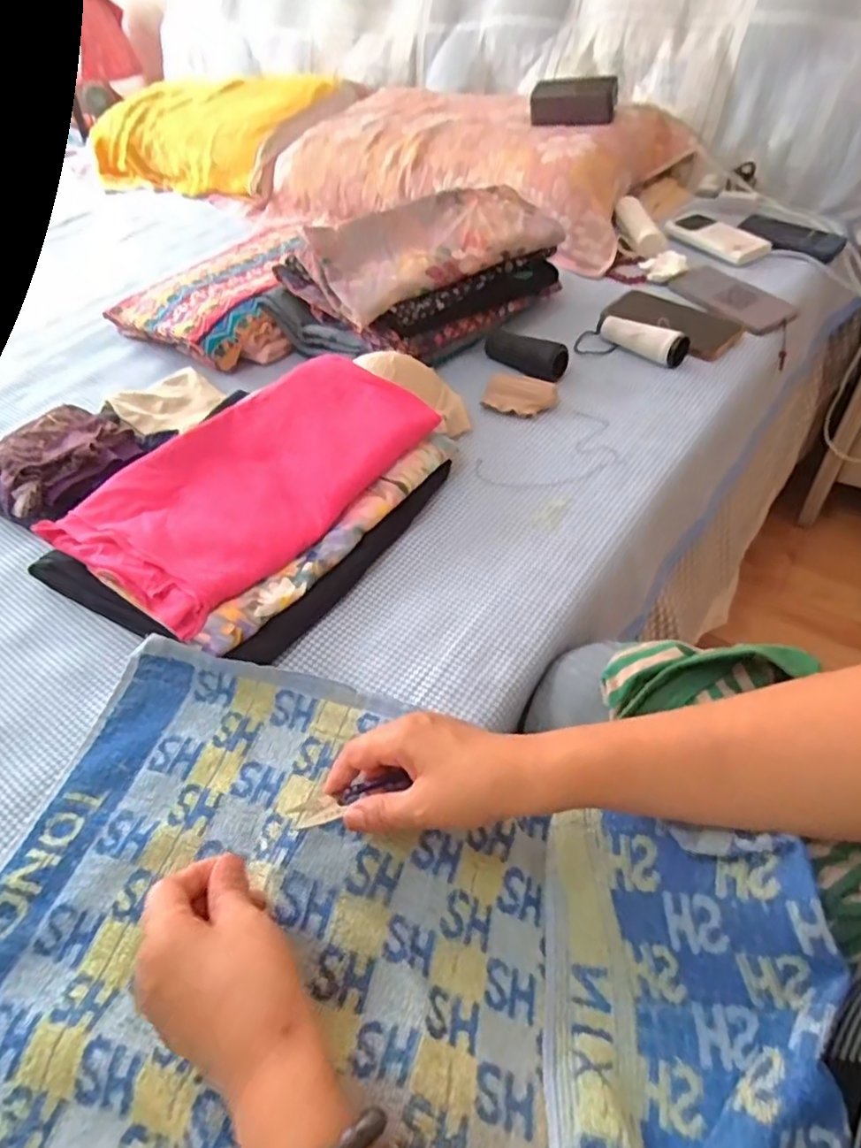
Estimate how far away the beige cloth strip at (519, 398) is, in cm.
69.8
